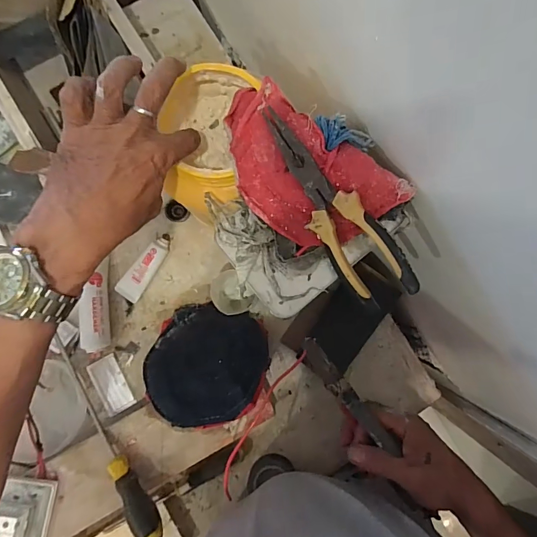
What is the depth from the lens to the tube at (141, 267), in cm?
54.8
